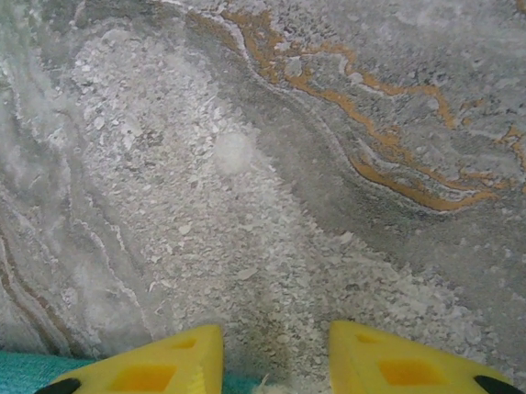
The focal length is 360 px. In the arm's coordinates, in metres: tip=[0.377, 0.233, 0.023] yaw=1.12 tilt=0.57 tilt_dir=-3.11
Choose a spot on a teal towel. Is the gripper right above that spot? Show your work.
Teal towel: pixel (8, 377)
Spot straight below the gripper: (281, 333)
Offset right in the image ≈ -0.082 m
Offset up in the image ≈ -0.015 m
Image right, in the arm's axes = (cos(yaw), sin(yaw)) = (cos(1.12), sin(1.12)) = (0.436, 0.900)
Image up, in the arm's axes = (-sin(yaw), cos(yaw)) = (-0.900, 0.436)
Move = offset right * image right + offset up * image up = -0.082 * (0.436, 0.900) + (-0.015) * (-0.900, 0.436) = (-0.022, -0.080) m
Goal = tip + move = (0.377, 0.233) + (-0.022, -0.080) = (0.355, 0.153) m
Length of the move = sqrt((-0.022)^2 + (-0.080)^2) = 0.083 m
Lined up (within 0.02 m)? 0.083 >= 0.02, so no
